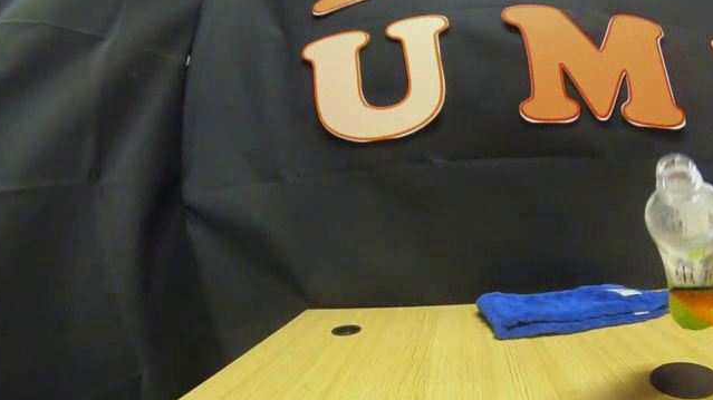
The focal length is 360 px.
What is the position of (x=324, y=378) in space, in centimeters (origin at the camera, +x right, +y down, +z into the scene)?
(-4.9, 26.7, 42.1)

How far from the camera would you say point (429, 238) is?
2.316 ft

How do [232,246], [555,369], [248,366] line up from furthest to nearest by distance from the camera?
[232,246]
[248,366]
[555,369]

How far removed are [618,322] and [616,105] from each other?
0.477 meters

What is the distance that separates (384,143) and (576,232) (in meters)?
0.434

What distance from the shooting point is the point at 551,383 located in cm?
32.5

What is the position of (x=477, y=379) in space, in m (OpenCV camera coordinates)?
(0.151, 0.252, 0.376)

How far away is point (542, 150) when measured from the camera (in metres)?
0.619

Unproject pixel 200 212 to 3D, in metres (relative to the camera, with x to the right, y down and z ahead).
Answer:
(-0.353, 0.017, 0.756)

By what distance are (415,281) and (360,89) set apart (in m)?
0.477

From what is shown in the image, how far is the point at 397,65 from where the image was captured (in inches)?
27.74

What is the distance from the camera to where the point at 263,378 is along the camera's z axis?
1.393 ft

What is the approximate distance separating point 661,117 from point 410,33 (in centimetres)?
55.1

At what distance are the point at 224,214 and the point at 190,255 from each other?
0.129m

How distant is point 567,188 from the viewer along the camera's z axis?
607 millimetres

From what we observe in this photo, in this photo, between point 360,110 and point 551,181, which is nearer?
point 551,181

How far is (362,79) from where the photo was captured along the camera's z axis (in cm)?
72.9

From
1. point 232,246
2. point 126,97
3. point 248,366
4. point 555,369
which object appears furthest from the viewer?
point 232,246

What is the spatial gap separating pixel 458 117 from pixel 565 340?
0.503 m

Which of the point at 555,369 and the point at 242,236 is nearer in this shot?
the point at 555,369

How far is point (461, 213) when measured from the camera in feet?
2.236

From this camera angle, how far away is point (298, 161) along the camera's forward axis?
0.760 meters

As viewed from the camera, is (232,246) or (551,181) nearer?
(551,181)
